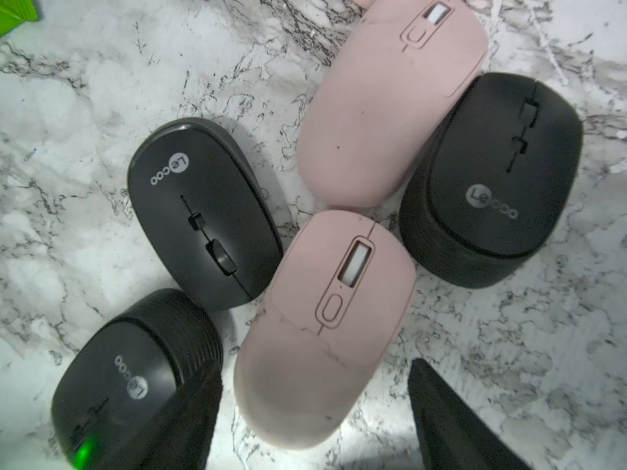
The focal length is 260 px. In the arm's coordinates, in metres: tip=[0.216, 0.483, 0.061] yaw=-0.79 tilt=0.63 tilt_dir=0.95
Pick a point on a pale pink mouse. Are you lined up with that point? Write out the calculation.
Pale pink mouse: pixel (325, 325)
Going straight down, the gripper lands at: (321, 375)
Offset right in the image: about 0.001 m
Offset up in the image: about 0.017 m
Image right, in the arm's axes = (cos(yaw), sin(yaw)) = (cos(-0.79), sin(-0.79)) = (0.704, -0.710)
Image up, in the arm's axes = (-sin(yaw), cos(yaw)) = (0.710, 0.704)
Move = offset right * image right + offset up * image up = 0.001 * (0.704, -0.710) + 0.017 * (0.710, 0.704) = (0.013, 0.011) m
Goal = tip + move = (0.216, 0.483) + (0.013, 0.011) = (0.229, 0.494) m
Length of the move = sqrt(0.013^2 + 0.011^2) = 0.017 m
Lined up (within 0.02 m)? 0.017 < 0.02, so yes
